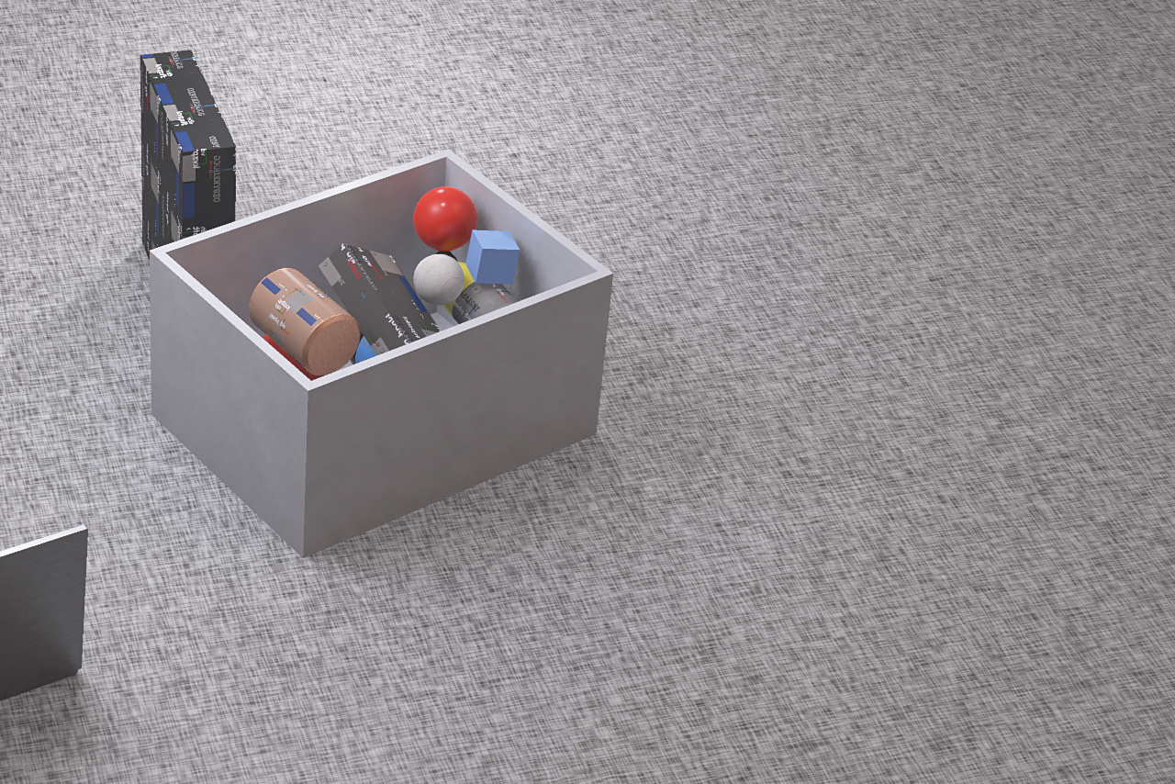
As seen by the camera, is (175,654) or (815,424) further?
(815,424)

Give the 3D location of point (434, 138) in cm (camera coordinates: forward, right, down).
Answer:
(365.7, -20.0, -33.2)

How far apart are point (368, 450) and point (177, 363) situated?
257mm

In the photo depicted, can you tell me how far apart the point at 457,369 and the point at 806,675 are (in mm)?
487

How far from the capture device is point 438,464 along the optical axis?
3.014 metres

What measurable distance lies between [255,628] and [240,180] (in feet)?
2.807

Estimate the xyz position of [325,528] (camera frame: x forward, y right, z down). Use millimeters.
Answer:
(2948, -276, 144)

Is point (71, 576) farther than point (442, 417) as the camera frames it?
No

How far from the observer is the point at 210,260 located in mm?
3048

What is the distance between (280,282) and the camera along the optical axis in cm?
296.4

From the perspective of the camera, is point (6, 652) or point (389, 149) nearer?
point (6, 652)

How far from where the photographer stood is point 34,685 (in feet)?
9.021

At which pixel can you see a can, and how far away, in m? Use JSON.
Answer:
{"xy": [304, 321], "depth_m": 2.922}

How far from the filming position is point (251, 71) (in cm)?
375.7

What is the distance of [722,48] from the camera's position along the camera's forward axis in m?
3.916

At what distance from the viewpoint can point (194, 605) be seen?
113.20 inches

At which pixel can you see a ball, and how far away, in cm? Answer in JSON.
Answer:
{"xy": [439, 279], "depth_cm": 307.8}

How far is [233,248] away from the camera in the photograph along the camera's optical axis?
306.1 cm

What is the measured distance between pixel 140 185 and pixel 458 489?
713 millimetres
